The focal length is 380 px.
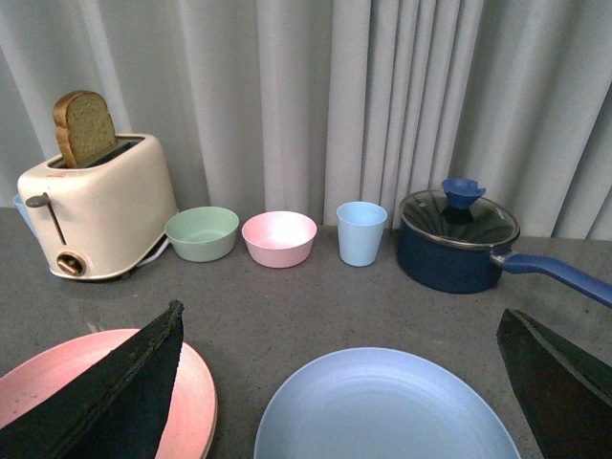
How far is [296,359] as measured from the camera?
43.5 centimetres

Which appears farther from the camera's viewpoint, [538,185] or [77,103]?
[538,185]

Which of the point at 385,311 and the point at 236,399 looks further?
the point at 385,311

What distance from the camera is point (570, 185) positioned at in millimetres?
658

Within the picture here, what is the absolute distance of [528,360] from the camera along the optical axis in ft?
0.289

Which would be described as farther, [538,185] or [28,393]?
[538,185]

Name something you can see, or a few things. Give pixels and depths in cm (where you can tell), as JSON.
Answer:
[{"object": "light blue plate", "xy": [383, 407], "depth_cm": 37.6}, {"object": "pink plate", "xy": [58, 386]}, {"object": "dark blue lidded pot", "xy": [458, 239], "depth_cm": 50.1}]

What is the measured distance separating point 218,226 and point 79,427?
620 mm

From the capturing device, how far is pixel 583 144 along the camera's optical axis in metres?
0.595

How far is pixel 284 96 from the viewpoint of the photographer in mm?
576

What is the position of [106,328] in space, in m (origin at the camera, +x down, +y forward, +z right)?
(0.118, 0.473, -0.250)

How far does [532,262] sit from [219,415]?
1.302ft

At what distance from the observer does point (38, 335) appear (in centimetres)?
46.3

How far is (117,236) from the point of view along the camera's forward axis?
1.724 ft

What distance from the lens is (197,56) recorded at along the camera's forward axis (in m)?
0.561

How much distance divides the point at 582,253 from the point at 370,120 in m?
0.423

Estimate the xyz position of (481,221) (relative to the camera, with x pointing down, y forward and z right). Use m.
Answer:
(-0.018, 0.542, 0.250)

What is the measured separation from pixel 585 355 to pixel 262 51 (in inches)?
22.42
